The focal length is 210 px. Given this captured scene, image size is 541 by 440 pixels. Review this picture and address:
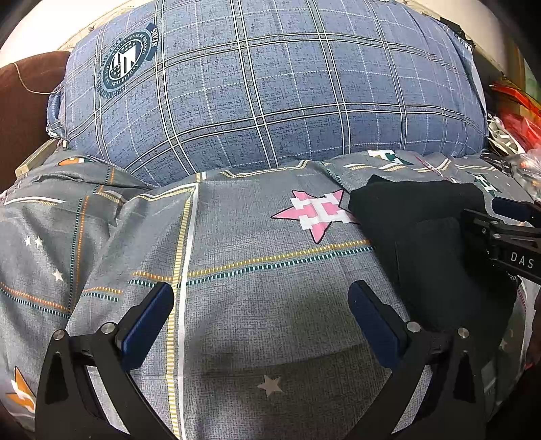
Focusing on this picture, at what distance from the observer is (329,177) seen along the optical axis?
0.966 ft

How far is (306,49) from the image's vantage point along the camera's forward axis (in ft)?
0.904

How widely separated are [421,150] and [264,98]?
1.267ft

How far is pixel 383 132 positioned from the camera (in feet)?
1.138

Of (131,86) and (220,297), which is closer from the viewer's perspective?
(220,297)

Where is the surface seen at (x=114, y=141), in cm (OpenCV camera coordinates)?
(-28.2, -15.5, 30.9)

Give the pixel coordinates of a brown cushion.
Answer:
(24, 112)

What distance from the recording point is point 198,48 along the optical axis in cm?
26.2

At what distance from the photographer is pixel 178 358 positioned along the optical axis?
0.127 meters

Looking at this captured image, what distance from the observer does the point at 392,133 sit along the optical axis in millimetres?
348

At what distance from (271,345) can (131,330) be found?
101 millimetres

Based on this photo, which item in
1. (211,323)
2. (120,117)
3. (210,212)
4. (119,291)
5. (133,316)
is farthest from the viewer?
(120,117)

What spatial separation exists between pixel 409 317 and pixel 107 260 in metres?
0.324

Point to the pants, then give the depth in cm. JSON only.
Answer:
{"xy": [423, 237], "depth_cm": 12.5}

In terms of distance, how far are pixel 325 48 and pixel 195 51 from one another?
0.781 ft

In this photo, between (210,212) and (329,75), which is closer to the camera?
(210,212)

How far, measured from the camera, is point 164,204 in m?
0.307

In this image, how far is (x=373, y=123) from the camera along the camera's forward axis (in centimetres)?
33.7

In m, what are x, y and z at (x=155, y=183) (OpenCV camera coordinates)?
(-0.208, -0.077, 0.372)
